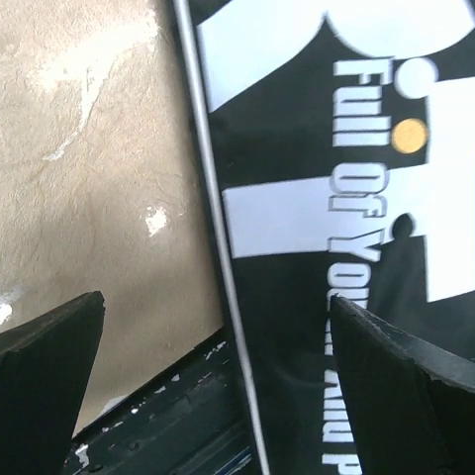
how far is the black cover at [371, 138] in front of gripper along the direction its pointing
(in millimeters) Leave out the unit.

55

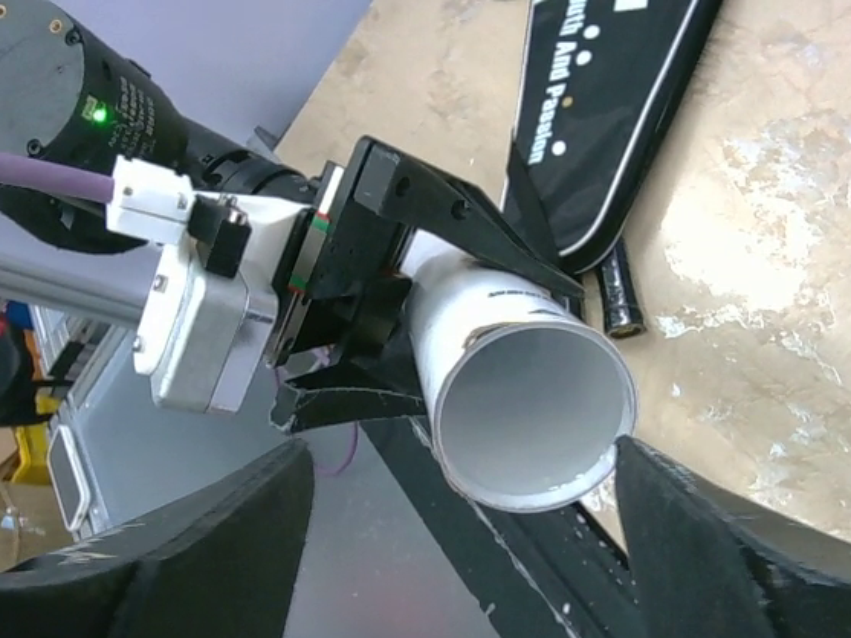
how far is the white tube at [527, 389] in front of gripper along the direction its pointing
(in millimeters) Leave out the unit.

47

